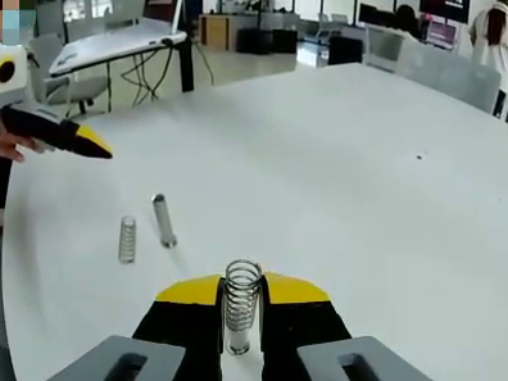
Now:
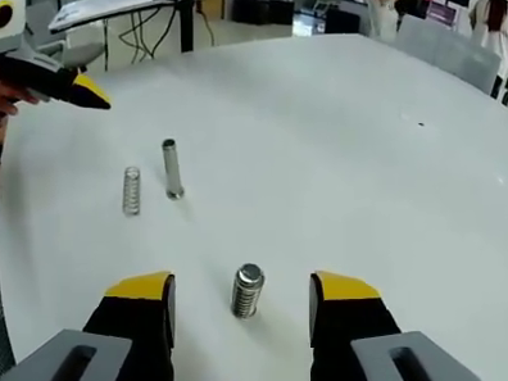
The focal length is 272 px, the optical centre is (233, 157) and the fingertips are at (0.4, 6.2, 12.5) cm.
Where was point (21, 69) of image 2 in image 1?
[25, 120]
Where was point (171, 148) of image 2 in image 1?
[161, 203]
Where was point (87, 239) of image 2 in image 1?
[87, 283]
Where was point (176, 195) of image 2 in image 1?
[169, 245]
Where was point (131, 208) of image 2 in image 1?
[126, 256]
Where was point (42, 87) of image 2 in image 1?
[47, 138]
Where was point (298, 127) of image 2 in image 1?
[293, 172]
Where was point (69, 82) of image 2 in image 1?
[72, 134]
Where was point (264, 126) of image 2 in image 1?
[259, 172]
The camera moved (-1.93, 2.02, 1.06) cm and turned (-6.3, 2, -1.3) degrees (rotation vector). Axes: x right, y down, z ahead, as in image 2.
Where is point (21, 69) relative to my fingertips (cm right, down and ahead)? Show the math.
Same point in image 1: (25, 120)
Lens distortion: too large to triangulate
Depth ≈ 19.2 cm
Right of the camera ≈ -20.5 cm
Down from the camera ≈ -8.4 cm
Offset = (right, down, depth) − fingertips = (-20.5, -8.4, 19.2) − (0.4, 6.2, 12.5) = (-20.9, -14.6, 6.7) cm
Is that point where the fingertips would close? no
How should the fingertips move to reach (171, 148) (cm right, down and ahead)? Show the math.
Same point in image 1: (161, 203)
Lens distortion: too large to triangulate
Depth ≈ 21.3 cm
Right of the camera = (x − centre x) × depth / focal length = (171 − 233) × 21.3 / 272 = -4.9 cm
Down from the camera = (y − centre y) × depth / focal length = (148 − 157) × 21.3 / 272 = -0.7 cm
Offset = (right, down, depth) − fingertips = (-4.9, -0.7, 21.3) − (0.4, 6.2, 12.5) = (-5.3, -6.9, 8.8) cm
Is that point where the fingertips would close? no
